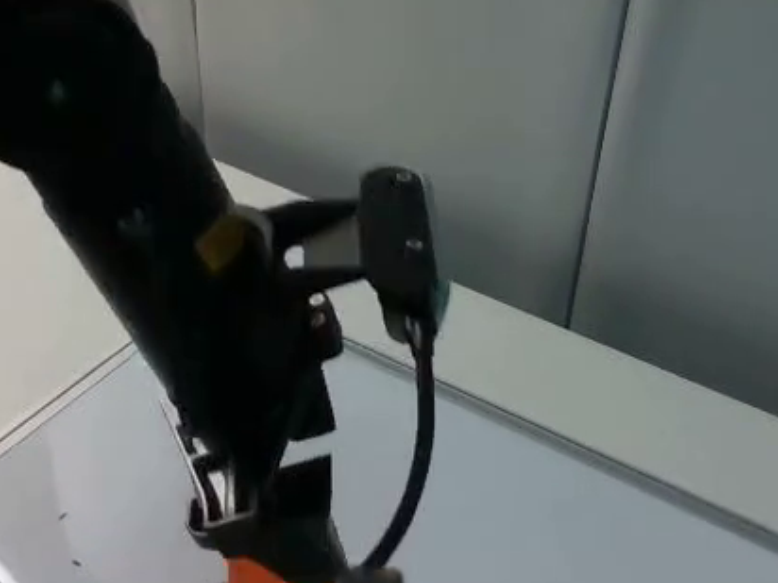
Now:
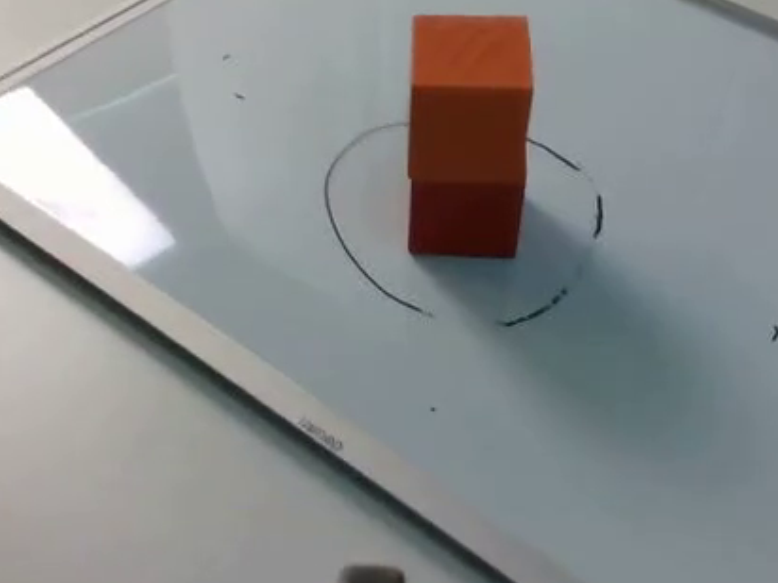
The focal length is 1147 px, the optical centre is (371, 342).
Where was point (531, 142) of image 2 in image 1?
out of view
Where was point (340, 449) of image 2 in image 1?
out of view
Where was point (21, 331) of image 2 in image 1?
out of view
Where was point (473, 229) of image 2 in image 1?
out of view
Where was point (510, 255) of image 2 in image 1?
out of view
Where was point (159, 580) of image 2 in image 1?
out of view
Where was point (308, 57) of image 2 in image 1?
[145, 509]
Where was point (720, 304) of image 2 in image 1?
out of view
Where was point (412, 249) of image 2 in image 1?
out of view
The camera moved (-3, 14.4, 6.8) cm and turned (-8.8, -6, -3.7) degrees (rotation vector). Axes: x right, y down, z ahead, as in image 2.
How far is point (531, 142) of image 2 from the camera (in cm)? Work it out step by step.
Match in image 1: out of view, so can't triangulate
Depth ~ 58.3 cm
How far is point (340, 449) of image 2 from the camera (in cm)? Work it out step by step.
Match in image 1: out of view, so can't triangulate
Depth ~ 45.7 cm
